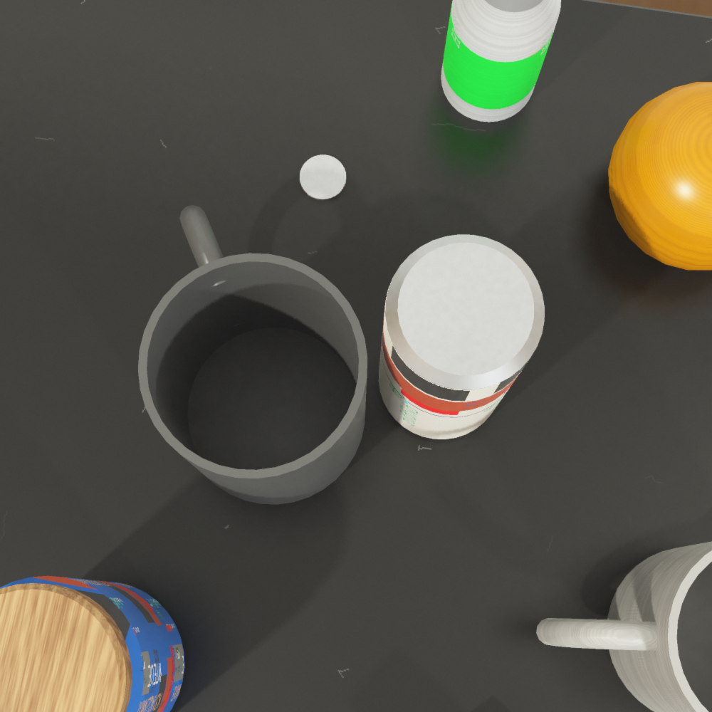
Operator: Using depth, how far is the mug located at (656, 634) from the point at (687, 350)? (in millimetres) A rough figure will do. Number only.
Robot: 154
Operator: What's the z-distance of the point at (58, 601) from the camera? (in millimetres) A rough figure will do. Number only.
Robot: 405
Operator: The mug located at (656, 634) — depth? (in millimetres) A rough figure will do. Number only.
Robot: 439
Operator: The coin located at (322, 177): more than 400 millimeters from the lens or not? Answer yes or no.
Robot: yes
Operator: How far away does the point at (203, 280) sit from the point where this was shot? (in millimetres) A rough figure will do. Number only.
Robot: 450
